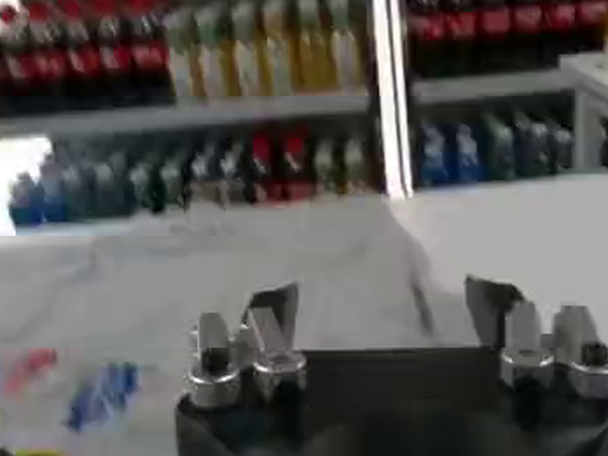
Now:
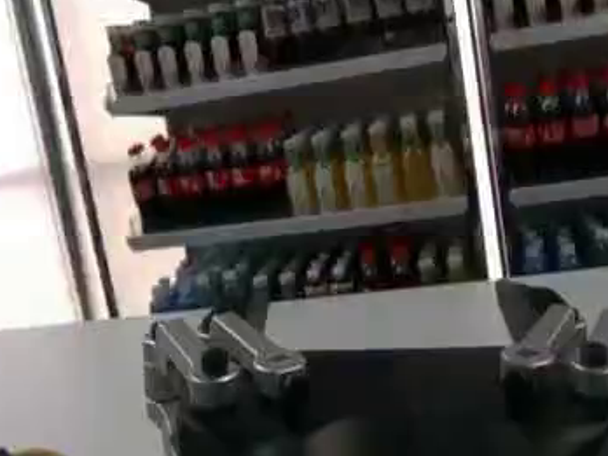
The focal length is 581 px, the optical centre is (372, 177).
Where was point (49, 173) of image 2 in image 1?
out of view
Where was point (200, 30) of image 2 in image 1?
out of view
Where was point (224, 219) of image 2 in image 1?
[93, 107]
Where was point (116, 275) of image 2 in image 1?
out of view
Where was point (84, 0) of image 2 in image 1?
out of view
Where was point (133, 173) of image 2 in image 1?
out of view
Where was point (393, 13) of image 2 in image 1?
out of view
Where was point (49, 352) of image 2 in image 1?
out of view
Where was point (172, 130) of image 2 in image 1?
out of view
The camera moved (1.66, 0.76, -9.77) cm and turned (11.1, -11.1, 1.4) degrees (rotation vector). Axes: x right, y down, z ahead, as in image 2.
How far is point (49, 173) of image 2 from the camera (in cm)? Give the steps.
Same point in image 1: out of view, so can't triangulate
Estimated depth ≈ 222.7 cm
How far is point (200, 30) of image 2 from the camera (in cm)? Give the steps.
Same point in image 1: out of view, so can't triangulate
Estimated depth ≈ 146.6 cm
